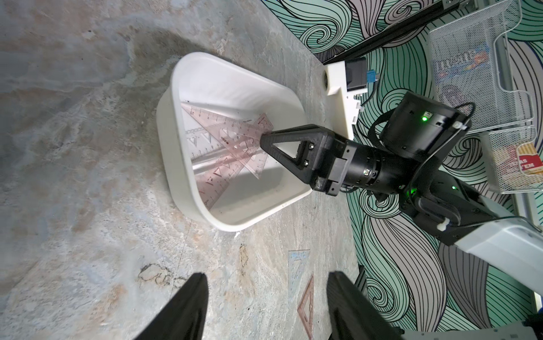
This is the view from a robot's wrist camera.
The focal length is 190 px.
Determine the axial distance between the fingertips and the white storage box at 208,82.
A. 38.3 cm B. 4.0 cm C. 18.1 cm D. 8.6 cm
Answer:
C. 18.1 cm
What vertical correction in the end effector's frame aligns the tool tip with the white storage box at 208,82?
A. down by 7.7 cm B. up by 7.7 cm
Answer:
B. up by 7.7 cm
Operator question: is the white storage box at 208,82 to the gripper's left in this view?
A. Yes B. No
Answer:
A. Yes
